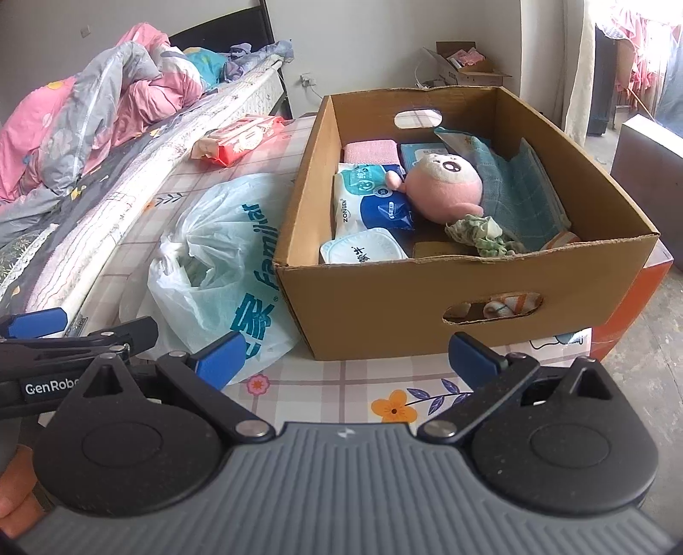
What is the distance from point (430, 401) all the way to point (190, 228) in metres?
0.26

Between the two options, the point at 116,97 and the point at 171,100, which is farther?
the point at 171,100

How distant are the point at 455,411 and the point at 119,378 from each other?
0.08 meters

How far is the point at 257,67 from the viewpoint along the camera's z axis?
1.38 m

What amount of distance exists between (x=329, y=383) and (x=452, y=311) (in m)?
0.12

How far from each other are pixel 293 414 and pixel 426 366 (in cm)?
12.0

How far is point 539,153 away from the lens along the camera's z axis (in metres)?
0.34

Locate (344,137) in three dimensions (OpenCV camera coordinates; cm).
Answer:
(-0.2, -20.8, 50.8)

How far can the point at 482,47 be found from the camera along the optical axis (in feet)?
5.10

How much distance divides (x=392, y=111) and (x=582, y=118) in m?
1.53

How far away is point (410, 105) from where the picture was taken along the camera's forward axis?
1.529 ft

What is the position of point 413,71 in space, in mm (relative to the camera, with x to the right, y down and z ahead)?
(444, -1242, 1799)

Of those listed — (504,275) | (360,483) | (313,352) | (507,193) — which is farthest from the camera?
(507,193)

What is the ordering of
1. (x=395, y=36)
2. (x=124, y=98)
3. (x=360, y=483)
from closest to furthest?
(x=360, y=483) → (x=124, y=98) → (x=395, y=36)

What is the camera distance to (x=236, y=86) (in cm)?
112.6

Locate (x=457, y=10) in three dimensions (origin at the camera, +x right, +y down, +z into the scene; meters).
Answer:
(0.710, -1.597, 1.466)

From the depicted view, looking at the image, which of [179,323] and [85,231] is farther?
[85,231]

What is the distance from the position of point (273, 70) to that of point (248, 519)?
182.1cm

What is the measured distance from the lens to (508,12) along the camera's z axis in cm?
111.8

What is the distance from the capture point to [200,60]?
49.81 inches

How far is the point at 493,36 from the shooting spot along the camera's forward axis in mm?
1370

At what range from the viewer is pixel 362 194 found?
0.35m

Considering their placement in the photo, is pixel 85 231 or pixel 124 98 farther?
pixel 124 98
